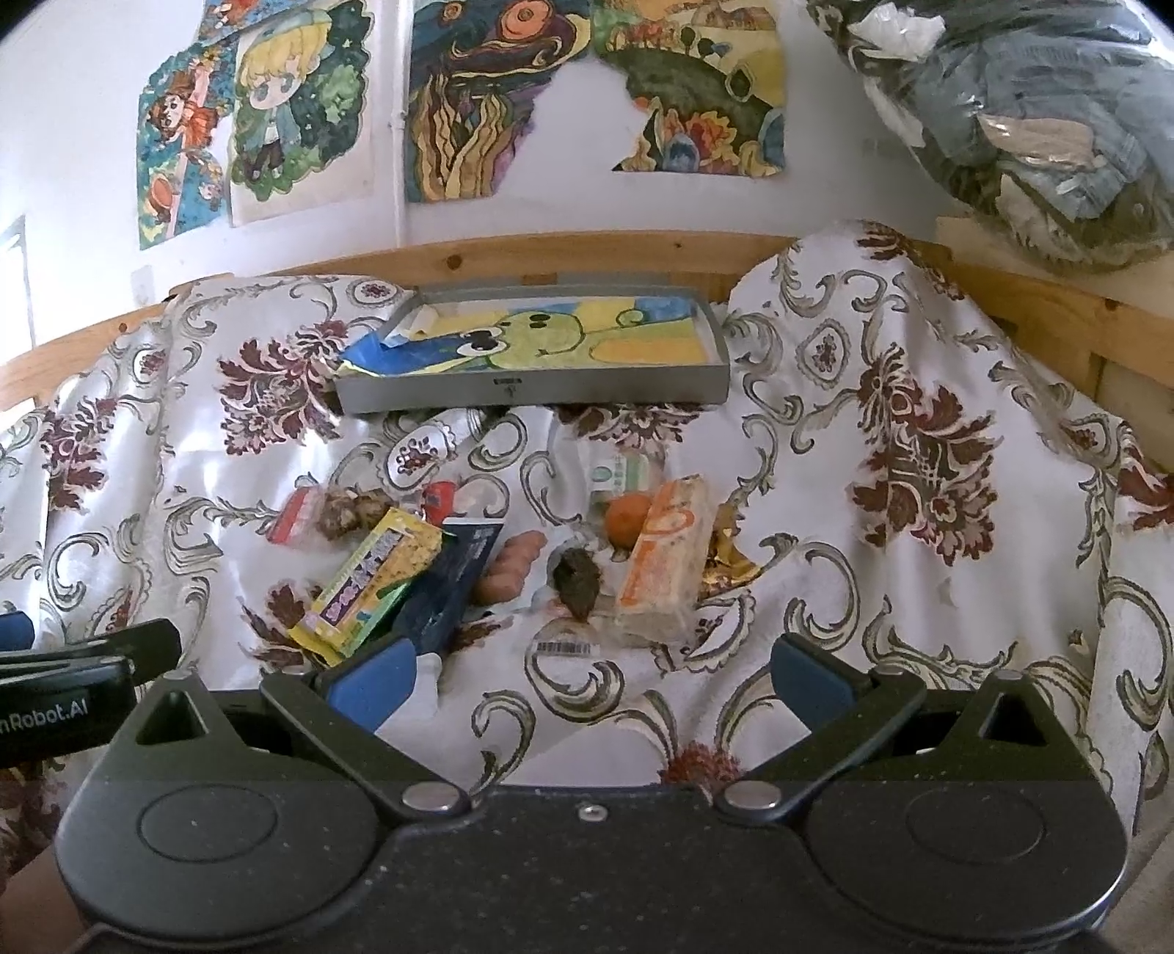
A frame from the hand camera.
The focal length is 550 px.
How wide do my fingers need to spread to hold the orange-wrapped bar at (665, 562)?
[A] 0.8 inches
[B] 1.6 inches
B
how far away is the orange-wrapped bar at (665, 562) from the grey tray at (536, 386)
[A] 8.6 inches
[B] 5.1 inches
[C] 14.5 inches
A
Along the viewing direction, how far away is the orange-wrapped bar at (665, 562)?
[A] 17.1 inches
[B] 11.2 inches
B
